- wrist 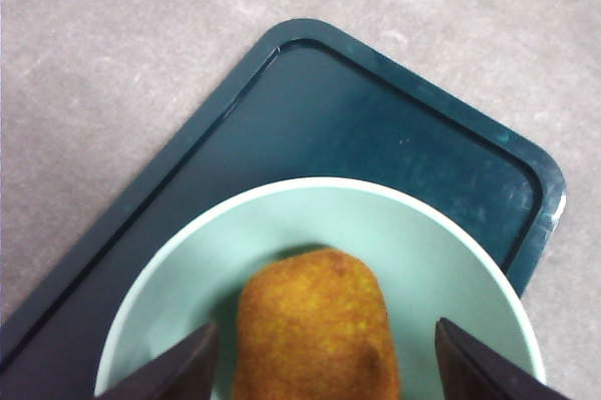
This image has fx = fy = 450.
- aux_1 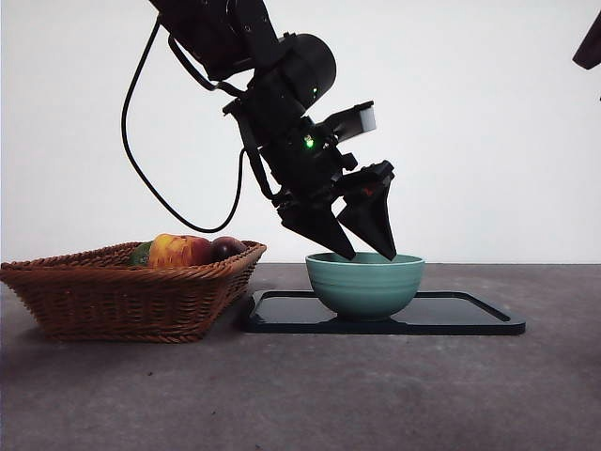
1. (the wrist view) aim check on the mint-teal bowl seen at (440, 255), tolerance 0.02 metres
nope
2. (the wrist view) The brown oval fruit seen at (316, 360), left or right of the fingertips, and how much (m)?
left by 0.005
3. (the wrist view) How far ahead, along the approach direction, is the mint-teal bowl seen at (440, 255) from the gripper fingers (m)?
0.031
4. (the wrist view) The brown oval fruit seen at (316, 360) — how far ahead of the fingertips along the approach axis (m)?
0.007
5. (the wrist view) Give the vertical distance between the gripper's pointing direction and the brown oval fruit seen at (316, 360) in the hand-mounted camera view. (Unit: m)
down by 0.014
